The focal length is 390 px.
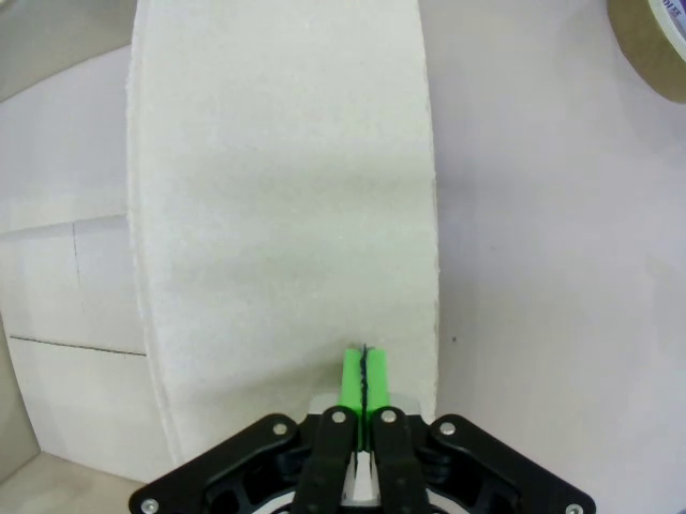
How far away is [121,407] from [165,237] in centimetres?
20.6

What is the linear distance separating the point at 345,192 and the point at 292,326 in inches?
1.97

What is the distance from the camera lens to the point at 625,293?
0.682 feet

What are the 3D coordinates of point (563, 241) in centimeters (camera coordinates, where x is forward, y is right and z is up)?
(20.8, 13.5, 1.5)

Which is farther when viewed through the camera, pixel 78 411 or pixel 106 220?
pixel 78 411

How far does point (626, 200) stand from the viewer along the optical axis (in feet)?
0.655

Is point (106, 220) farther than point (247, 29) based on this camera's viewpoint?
Yes

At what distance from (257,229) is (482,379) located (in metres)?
0.174

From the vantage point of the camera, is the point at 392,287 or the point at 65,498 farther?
the point at 65,498

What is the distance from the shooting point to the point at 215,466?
81 millimetres

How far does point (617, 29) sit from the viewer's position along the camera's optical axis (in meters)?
0.177

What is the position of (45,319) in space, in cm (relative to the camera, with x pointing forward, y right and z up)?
(24.3, -24.2, -4.4)

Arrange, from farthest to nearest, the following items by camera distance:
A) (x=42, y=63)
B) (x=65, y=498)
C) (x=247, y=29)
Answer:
(x=65, y=498) → (x=42, y=63) → (x=247, y=29)

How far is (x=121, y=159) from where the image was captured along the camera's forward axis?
220 mm

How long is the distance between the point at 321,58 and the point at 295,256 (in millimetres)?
70

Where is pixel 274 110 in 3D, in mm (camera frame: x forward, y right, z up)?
(120, -23, 52)

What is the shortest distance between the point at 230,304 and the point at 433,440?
7.9 centimetres

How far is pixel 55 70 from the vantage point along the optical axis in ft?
0.680

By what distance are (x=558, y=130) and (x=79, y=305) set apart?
35.0 centimetres

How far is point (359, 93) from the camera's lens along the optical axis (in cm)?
12.2

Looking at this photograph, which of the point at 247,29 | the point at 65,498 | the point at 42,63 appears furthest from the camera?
the point at 65,498

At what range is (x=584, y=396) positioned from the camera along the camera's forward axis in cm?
22.0

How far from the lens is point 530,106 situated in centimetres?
19.8
